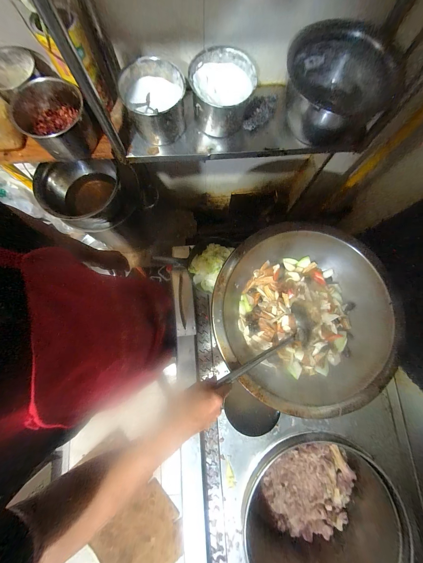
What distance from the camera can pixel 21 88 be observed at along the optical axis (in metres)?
0.524

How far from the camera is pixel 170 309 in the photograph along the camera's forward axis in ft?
2.396

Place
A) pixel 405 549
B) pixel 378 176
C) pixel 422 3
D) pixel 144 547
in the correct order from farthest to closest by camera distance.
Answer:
pixel 144 547
pixel 378 176
pixel 405 549
pixel 422 3

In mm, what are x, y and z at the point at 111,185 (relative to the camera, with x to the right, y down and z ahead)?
(-422, -404, 867)

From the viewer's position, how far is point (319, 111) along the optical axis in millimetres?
515

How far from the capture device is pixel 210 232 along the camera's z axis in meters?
1.486

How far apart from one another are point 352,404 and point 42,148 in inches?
42.53

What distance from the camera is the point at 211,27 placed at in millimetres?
574

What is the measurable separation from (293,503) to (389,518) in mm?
324

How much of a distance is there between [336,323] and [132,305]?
2.153ft

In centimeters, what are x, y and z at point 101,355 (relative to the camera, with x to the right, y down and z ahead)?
(-30.6, 20.5, 57.2)

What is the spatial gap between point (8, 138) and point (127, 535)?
6.458ft

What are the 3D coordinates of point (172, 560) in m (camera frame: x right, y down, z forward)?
(-0.216, 1.548, 1.139)

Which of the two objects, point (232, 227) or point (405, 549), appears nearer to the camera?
point (405, 549)

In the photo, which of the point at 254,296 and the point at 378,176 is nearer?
the point at 254,296

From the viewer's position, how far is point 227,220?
1.433 meters

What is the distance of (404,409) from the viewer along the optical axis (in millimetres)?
695

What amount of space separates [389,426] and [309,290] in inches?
22.73

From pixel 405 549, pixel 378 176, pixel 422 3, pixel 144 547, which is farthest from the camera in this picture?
pixel 144 547

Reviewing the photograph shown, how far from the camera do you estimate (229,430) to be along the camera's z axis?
69.9 centimetres

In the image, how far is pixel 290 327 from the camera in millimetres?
645

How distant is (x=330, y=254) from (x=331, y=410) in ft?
1.443

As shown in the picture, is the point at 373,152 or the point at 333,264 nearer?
the point at 333,264
